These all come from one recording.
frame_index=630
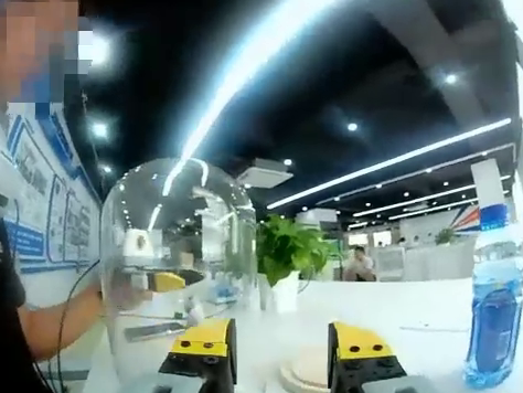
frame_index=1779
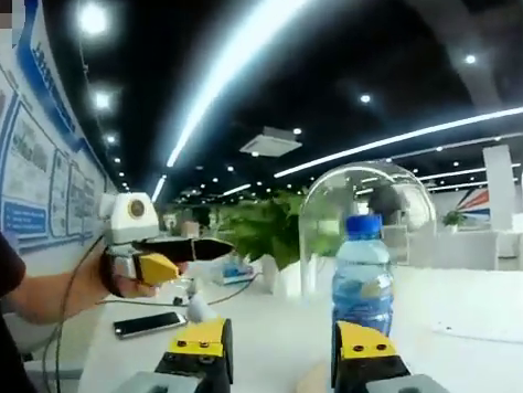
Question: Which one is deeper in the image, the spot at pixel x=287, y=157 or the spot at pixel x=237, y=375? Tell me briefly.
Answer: Looks like the spot at pixel x=287, y=157.

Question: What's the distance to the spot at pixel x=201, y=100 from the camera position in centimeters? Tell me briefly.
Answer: About 303 cm from the camera.

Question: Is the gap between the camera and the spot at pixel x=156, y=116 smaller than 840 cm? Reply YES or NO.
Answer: YES

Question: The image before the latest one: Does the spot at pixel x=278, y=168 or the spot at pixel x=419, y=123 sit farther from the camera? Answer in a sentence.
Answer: I'd go with the spot at pixel x=278, y=168.

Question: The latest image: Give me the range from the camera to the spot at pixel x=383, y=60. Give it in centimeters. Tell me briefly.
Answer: Roughly 214 cm from the viewpoint.

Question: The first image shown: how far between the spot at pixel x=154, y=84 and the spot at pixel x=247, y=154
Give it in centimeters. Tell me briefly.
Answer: Approximately 206 cm.

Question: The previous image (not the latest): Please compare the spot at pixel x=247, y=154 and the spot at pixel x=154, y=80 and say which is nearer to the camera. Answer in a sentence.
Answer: That would be the spot at pixel x=154, y=80.

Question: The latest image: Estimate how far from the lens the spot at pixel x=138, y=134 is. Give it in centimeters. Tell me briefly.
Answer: Roughly 390 cm.

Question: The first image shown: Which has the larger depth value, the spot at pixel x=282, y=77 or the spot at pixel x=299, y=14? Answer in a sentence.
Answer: The spot at pixel x=282, y=77 is farther.

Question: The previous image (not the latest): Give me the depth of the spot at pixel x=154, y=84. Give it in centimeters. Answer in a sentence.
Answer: The camera is 240 cm from the spot at pixel x=154, y=84.

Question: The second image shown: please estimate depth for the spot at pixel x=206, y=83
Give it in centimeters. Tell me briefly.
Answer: 276 cm, roughly.

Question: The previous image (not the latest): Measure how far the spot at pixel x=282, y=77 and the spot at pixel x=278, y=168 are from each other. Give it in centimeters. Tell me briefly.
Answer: approx 212 cm

